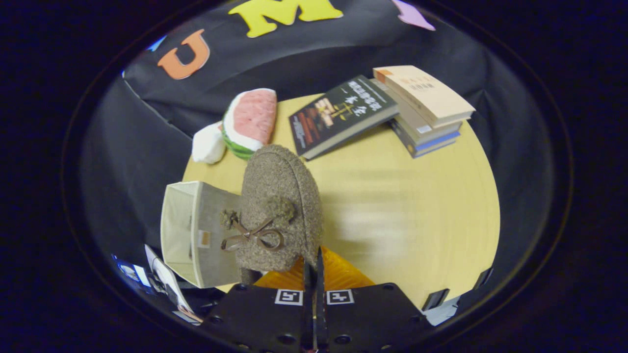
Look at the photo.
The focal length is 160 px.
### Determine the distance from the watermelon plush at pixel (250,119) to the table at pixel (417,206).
about 48.0 centimetres

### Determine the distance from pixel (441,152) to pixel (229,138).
about 57.3 centimetres

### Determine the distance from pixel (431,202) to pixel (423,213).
about 3.6 centimetres

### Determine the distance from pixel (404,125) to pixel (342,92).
about 18.3 centimetres

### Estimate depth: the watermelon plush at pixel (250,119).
about 37.6 centimetres

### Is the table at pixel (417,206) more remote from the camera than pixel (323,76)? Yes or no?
no

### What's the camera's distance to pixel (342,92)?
about 35.1 centimetres

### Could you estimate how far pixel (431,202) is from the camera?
about 28.3 centimetres

